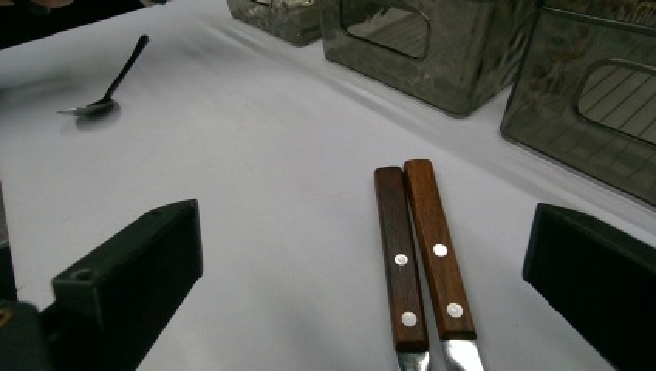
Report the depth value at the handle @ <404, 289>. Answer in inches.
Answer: I'd estimate 5.4in.
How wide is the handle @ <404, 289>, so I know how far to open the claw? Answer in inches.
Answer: 0.5in wide.
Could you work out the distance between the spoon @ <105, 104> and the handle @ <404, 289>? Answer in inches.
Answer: I'd say 11.1in.
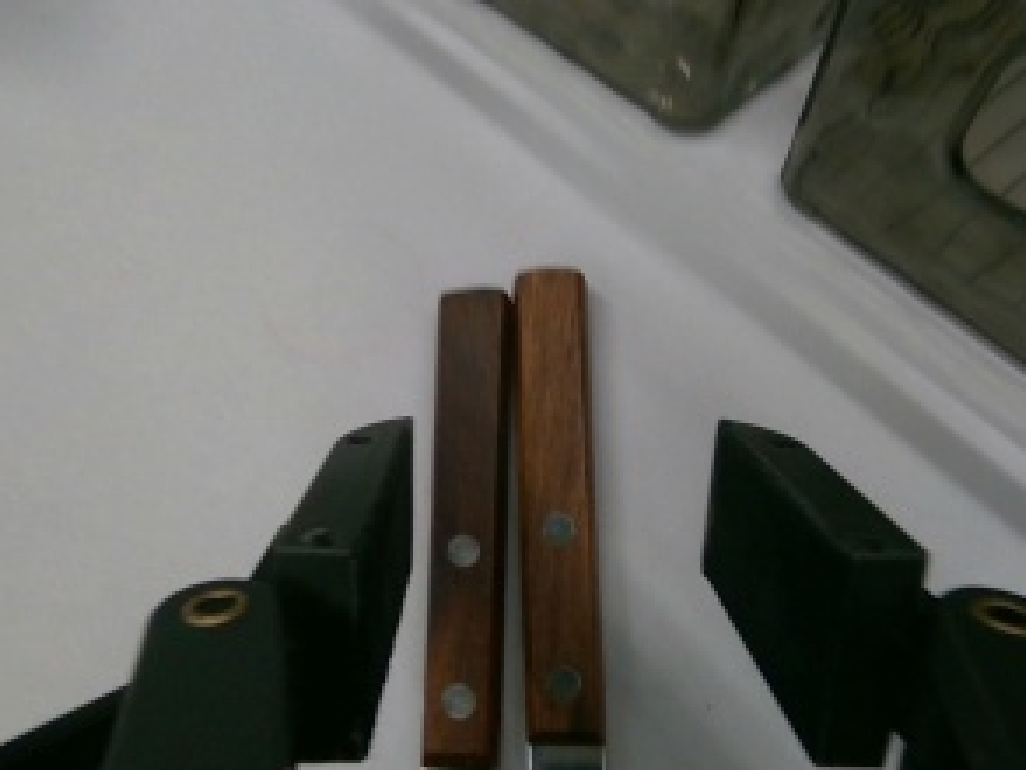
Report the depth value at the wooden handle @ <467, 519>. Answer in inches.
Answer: I'd estimate 5.6in.
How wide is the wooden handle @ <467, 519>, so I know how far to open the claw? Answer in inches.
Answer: 0.5in wide.
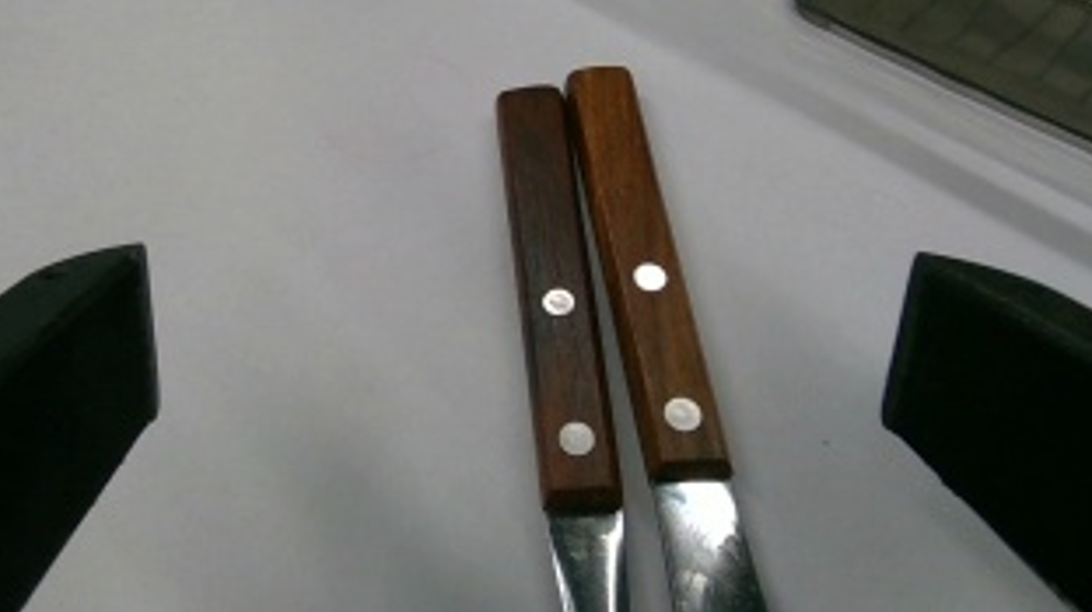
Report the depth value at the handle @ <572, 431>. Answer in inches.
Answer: I'd estimate 4.9in.
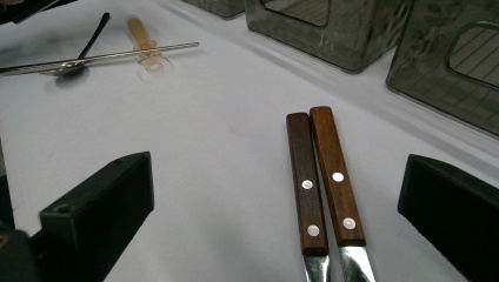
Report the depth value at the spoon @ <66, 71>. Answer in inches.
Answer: I'd estimate 10.6in.
